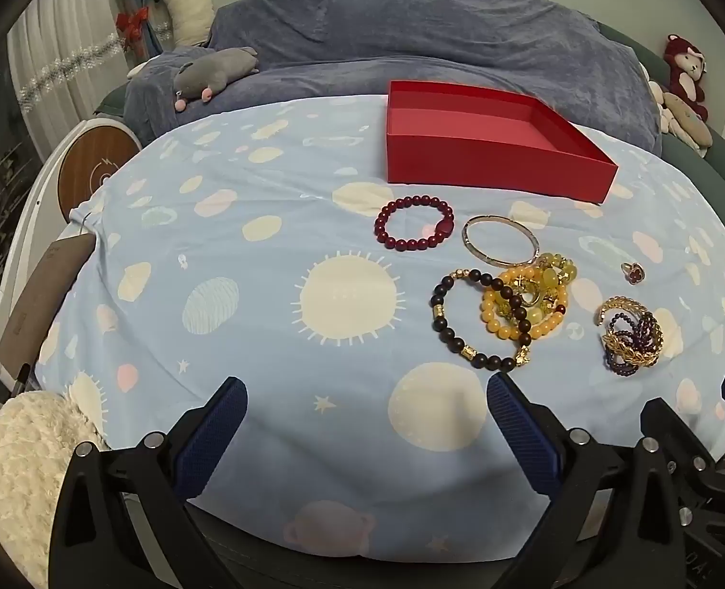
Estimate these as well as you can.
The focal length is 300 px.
Q1. Say which is nearer to the lens: the empty red box at [488, 163] or the spot at [286, 532]. Answer in a sentence.
A1. Of the empty red box at [488, 163] and the spot at [286, 532], the one in front from the camera's view is the spot at [286, 532].

Q2. how far is it the spot at [415, 415] to the grey plush at [216, 73]
Answer in a sentence.
A2. The straight-line distance between the spot at [415, 415] and the grey plush at [216, 73] is 125.6 cm.

Q3. What's the depth of the spot at [313, 254] in this frame? Answer in a sentence.
A3. Looking through the camera, the spot at [313, 254] is about 20.6 cm away.

Q4. What's the distance to the spot at [563, 119] from the camera position? Answer in a sentence.
A4. The range from the camera to the spot at [563, 119] is 27.3 cm.

Q5. What's the distance from my viewpoint to the blue planet-print sheet at [278, 246]? Answer in a sentence.
A5. Seen from the camera, the blue planet-print sheet at [278, 246] lies at a depth of 21.3 cm.

Q6. Farther one, the spot at [463, 457] or the grey plush at [216, 73]? Answer in a sentence.
A6. Comparing the spot at [463, 457] with the grey plush at [216, 73], the object at greater depth is the grey plush at [216, 73].

Q7. The spot at [415, 415] — depth? Answer in a sentence.
A7. From the lens, the spot at [415, 415] is about 13.4 cm away.

Q8. How far is the spot at [286, 41] from me, looking through this camera? Answer in a sentence.
A8. Along the camera's viewing axis, the spot at [286, 41] is 99.5 cm out.

